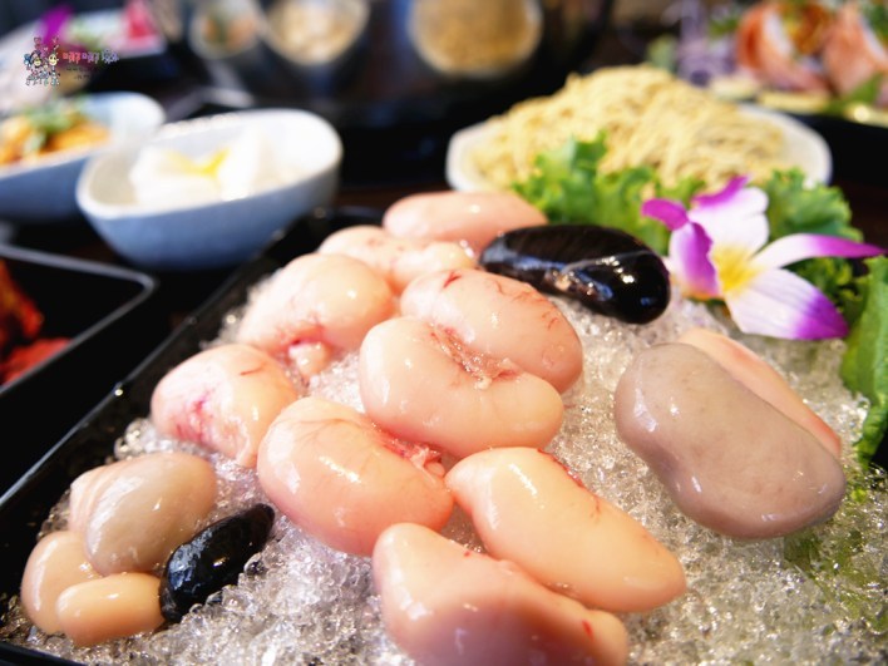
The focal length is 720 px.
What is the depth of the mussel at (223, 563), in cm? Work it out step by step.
Edge pixels: (159, 598), (274, 519)
True span ≈ 2.9 cm
Span in pixels = √((274 - 159)² + (598 - 519)²) = 140 px
Depth = focal length × true span / span in pixels = 720 × 2.9 / 140 = 14.9 cm
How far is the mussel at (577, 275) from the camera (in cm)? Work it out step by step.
Edge pixels: (493, 239), (667, 307)
True span ≈ 5.4 cm
Span in pixels = √((667 - 493)² + (307 - 239)²) = 187 px
Depth = focal length × true span / span in pixels = 720 × 5.4 / 187 = 20.8 cm
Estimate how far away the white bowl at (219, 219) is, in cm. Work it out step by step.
Edge pixels: (77, 201), (343, 155)
True span ≈ 12.3 cm
Span in pixels = √((343 - 77)² + (201 - 155)²) = 270 px
Depth = focal length × true span / span in pixels = 720 × 12.3 / 270 = 32.8 cm
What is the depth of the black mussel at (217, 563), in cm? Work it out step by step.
Edge pixels: (159, 596), (275, 517)
True span ≈ 2.9 cm
Span in pixels = √((275 - 159)² + (596 - 517)²) = 140 px
Depth = focal length × true span / span in pixels = 720 × 2.9 / 140 = 14.9 cm
